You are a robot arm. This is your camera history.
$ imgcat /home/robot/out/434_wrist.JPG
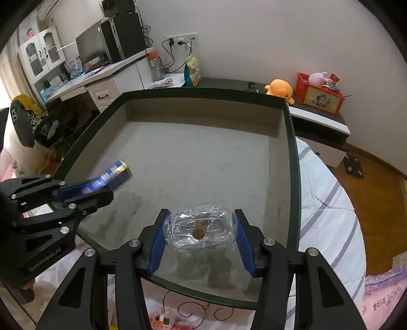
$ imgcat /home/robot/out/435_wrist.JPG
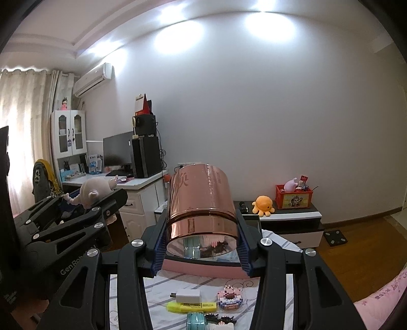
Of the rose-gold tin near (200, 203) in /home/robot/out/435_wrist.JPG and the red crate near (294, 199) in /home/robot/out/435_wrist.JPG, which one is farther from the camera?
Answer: The red crate.
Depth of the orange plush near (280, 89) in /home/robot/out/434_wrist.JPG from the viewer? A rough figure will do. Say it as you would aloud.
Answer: Seventy centimetres.
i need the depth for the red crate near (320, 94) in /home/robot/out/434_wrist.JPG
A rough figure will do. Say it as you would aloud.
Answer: Sixty-six centimetres.
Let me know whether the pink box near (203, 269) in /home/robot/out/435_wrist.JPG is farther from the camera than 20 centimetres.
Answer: Yes.
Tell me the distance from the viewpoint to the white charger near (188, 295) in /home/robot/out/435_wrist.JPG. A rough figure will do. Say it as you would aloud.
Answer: Twenty-four centimetres.
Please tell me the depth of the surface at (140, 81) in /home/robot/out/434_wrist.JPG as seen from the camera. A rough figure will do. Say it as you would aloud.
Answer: Ninety-three centimetres.
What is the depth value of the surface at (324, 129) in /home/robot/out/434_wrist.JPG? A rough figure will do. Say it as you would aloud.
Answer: Sixty-nine centimetres.
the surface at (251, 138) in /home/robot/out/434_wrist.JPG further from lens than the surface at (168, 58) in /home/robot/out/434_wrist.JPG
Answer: No.
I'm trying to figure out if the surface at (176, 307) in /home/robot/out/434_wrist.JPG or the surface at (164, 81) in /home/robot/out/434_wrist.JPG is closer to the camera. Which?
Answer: The surface at (176, 307) in /home/robot/out/434_wrist.JPG.
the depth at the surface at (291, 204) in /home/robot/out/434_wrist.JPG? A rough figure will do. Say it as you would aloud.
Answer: Eleven centimetres.
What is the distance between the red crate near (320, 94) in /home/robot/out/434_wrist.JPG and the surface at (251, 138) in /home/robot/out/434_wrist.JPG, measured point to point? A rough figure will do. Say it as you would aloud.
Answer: Ninety-two centimetres.
